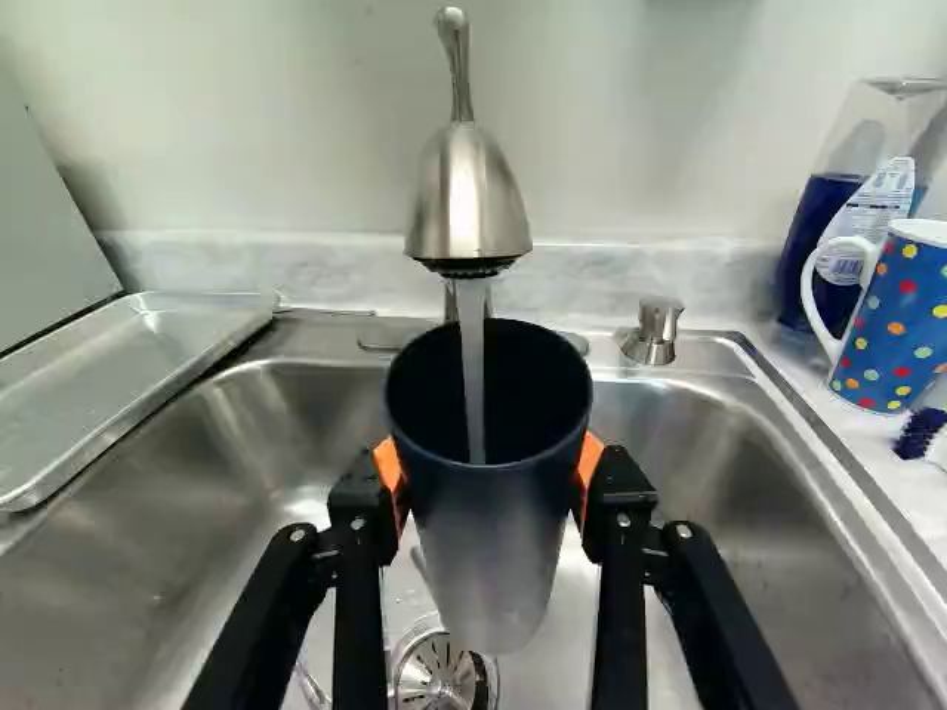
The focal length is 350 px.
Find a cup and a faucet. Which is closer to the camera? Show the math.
Cup: at (890, 354), depth ~ 28.2 cm
Faucet: at (648, 343), depth ~ 37.4 cm
Compare the depths: 28.2 < 37.4
Closer to the camera: cup
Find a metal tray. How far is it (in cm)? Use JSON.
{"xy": [96, 354], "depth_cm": 40.8}
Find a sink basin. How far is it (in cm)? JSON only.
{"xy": [123, 576], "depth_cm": 28.3}
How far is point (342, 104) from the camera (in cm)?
37.5
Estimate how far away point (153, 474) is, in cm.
30.4
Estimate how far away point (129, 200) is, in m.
0.457
